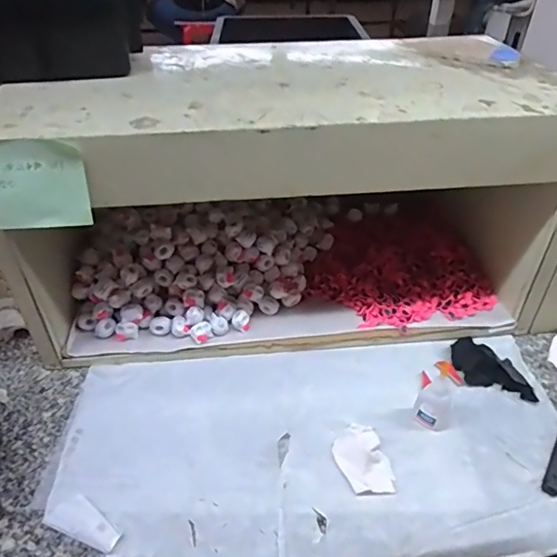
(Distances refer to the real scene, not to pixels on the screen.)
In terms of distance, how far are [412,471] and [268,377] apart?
180mm

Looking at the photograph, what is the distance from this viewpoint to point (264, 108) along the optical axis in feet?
1.445

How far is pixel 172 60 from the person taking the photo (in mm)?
573

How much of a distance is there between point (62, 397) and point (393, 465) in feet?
1.204

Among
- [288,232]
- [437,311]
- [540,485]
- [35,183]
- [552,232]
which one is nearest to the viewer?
[35,183]

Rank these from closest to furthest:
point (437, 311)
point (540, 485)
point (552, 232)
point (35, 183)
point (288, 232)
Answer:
point (35, 183) → point (540, 485) → point (552, 232) → point (437, 311) → point (288, 232)

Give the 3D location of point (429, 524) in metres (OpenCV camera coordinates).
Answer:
(0.133, 0.217, 0.425)

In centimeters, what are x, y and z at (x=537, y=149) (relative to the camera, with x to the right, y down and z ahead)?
(24.2, -12.1, 44.9)

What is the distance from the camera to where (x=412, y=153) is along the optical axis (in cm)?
44.2

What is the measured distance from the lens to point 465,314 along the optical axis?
609mm

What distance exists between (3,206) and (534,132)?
47.5 cm

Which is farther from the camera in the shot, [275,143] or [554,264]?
[554,264]

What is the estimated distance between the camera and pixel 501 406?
0.525 meters

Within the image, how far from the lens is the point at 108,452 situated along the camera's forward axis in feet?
1.576

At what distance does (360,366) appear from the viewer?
1.858 ft

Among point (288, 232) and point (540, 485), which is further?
point (288, 232)

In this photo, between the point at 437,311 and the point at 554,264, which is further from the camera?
the point at 437,311

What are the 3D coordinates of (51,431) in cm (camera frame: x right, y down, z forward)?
(-24.1, 16.2, 50.9)

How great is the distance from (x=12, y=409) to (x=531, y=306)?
0.614 meters

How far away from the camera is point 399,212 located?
2.559 feet

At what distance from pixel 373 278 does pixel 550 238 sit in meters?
0.217

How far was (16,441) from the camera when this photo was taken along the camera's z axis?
19.60 inches

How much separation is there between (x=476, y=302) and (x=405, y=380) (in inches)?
5.97
